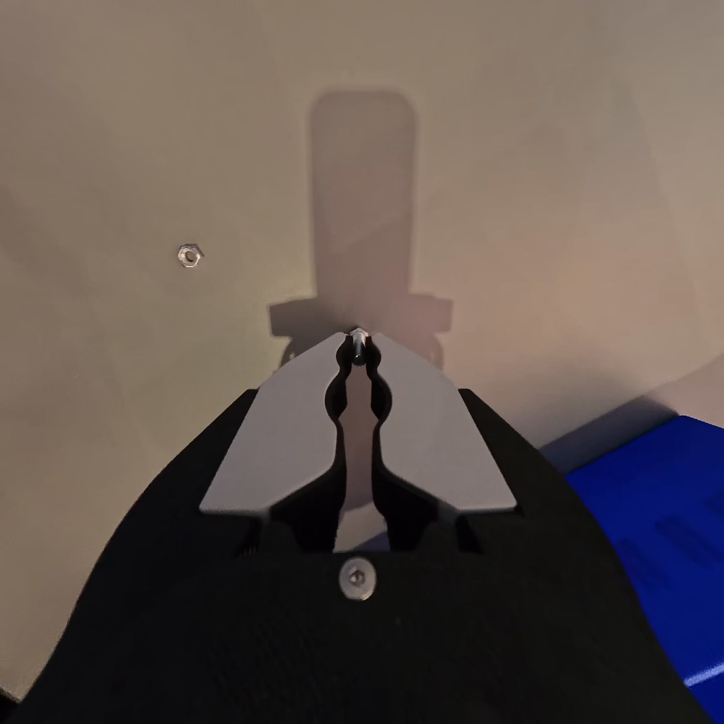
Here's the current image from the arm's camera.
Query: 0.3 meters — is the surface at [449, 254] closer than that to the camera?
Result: Yes
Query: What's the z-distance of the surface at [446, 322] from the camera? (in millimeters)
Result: 173 millimeters
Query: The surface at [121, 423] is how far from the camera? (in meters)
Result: 0.180 meters
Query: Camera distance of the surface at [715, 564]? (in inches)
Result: 5.0 inches
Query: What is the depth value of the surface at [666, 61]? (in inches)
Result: 5.6 inches
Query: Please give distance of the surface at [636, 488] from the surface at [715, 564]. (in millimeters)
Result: 46 millimeters
